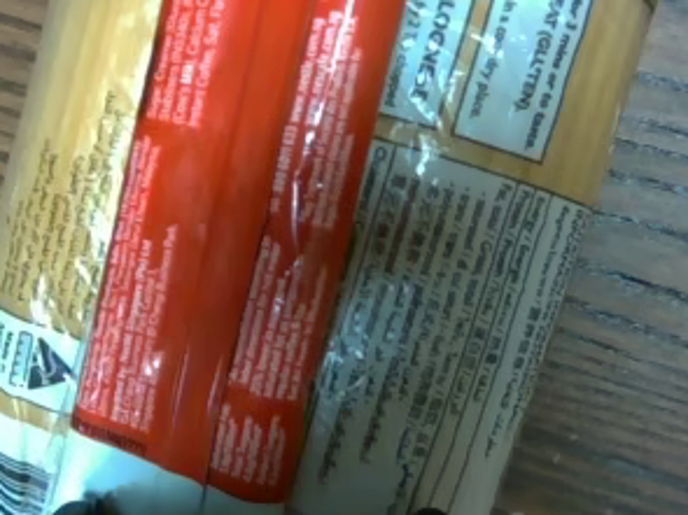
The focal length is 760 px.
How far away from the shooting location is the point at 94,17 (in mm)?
94

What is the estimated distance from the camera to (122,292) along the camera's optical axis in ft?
0.30

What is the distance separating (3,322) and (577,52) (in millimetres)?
83

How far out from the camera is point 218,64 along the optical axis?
8.8cm

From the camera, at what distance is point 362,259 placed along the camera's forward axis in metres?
0.09

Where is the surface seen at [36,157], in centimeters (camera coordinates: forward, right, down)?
(9.9, -4.2, -1.4)

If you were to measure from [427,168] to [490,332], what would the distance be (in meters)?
0.02

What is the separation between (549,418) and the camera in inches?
4.75

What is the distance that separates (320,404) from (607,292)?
0.05 m

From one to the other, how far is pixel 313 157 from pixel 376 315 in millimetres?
20

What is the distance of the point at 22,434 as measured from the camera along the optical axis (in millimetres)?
97

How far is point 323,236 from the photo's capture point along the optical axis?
0.09 meters

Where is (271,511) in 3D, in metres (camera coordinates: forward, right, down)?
(0.090, -0.009, 0.030)

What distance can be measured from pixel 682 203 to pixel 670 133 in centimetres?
1.1

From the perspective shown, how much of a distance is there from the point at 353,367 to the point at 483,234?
0.074ft

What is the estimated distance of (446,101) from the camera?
9.3 centimetres

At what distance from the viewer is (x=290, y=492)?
90 mm

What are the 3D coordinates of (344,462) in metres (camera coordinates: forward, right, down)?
(0.091, 0.000, 0.025)
